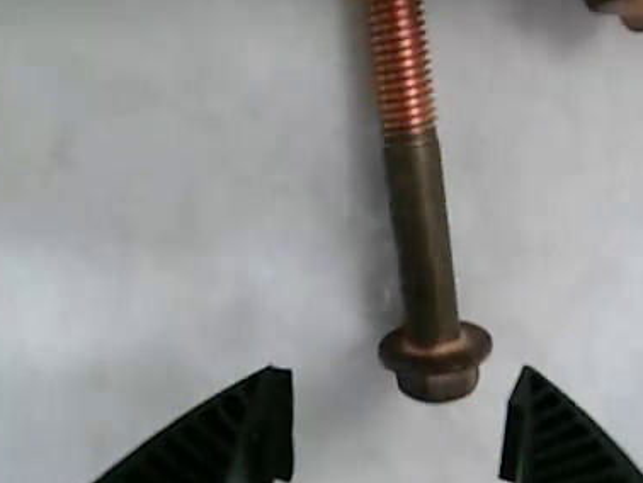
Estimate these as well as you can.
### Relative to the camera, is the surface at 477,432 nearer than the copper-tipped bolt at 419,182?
No

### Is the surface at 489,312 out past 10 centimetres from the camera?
Yes

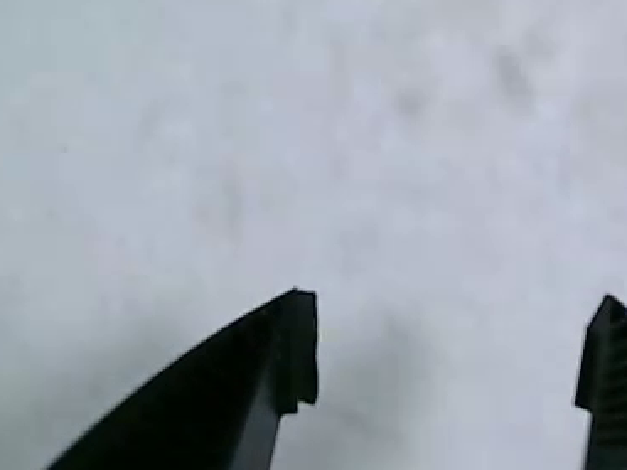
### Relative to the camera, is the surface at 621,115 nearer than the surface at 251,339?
No

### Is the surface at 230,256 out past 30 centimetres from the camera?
No

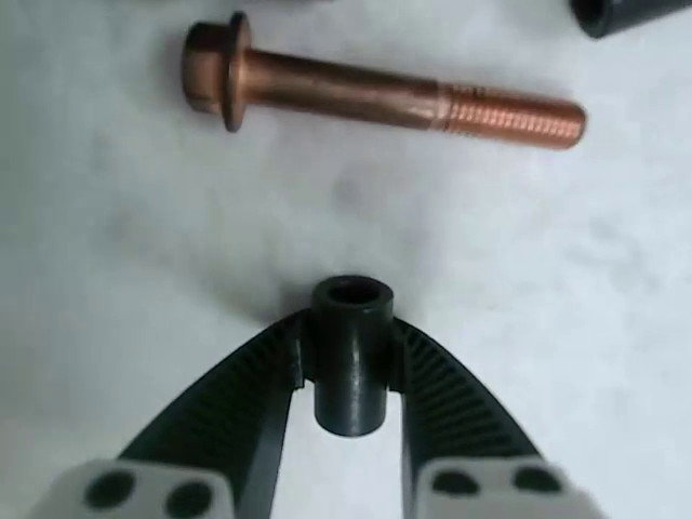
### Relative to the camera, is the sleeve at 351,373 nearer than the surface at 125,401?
Yes

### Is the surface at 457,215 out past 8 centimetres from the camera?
Yes

